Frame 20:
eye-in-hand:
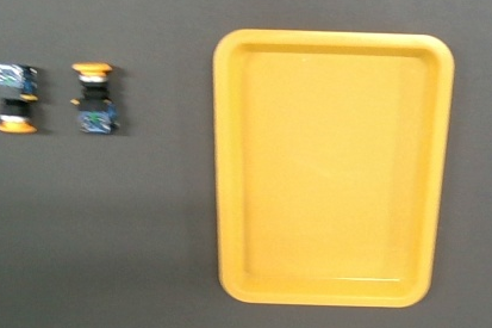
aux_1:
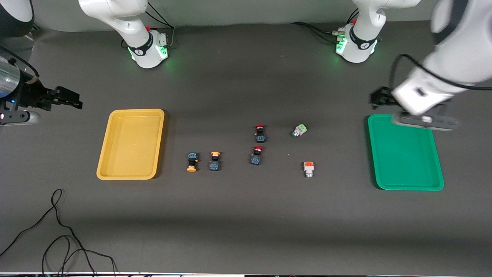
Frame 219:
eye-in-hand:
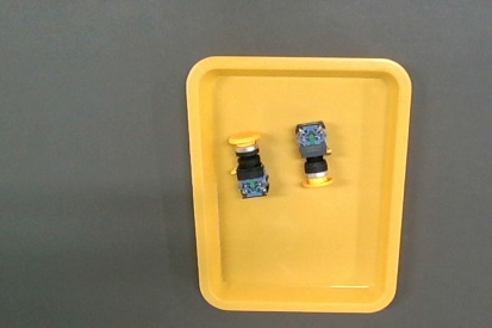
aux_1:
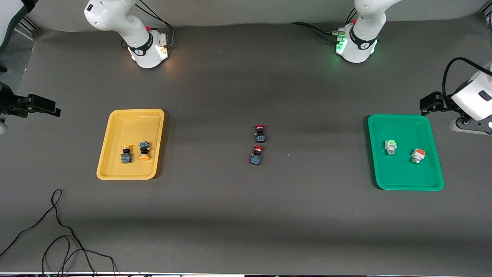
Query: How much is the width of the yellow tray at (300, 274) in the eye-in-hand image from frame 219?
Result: 0.267 meters
